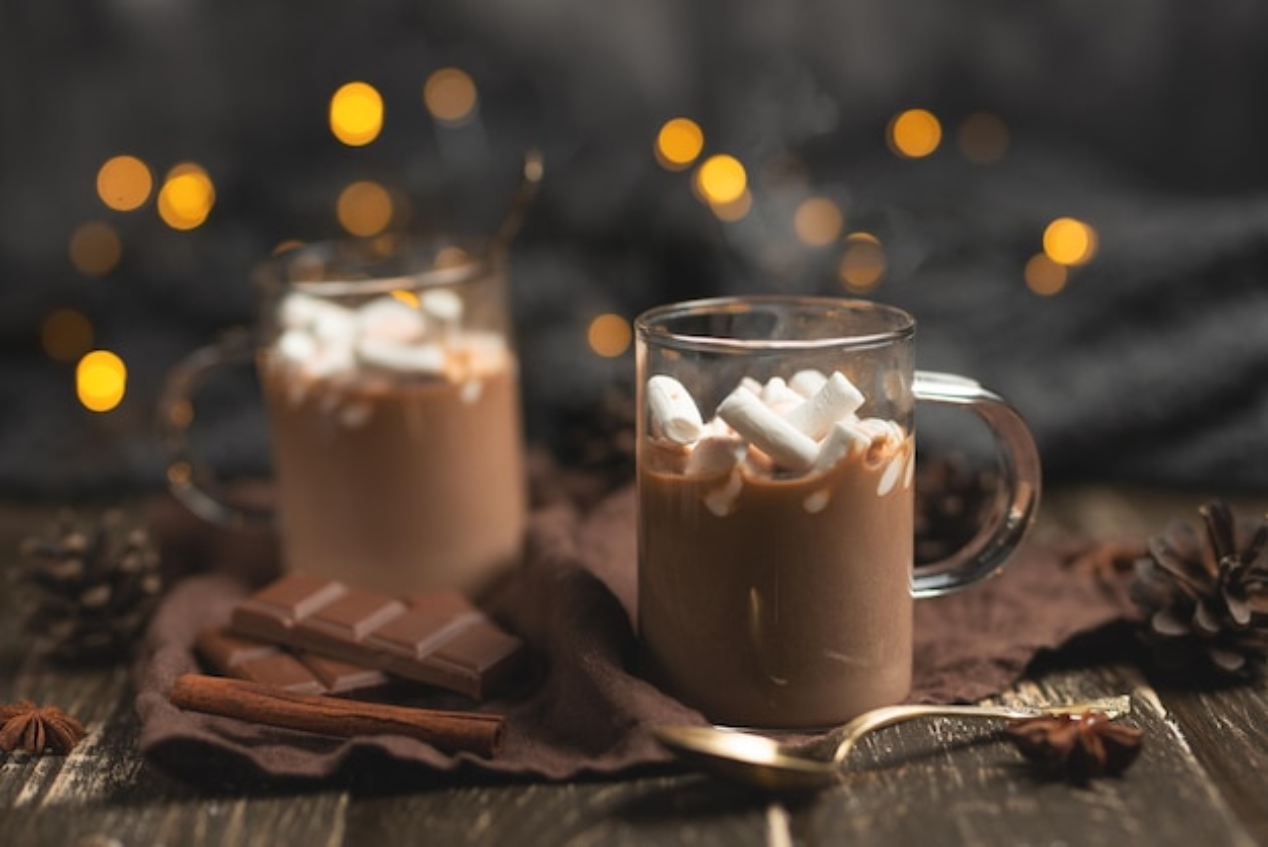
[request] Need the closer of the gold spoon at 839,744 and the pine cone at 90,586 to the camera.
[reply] The gold spoon
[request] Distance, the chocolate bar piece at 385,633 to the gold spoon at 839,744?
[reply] About 14.1 cm
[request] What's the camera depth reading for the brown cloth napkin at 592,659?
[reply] About 66.5 cm
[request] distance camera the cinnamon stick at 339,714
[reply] About 65.7 cm
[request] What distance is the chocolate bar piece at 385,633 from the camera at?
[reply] About 69.8 cm
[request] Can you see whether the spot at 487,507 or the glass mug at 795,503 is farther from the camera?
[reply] The spot at 487,507
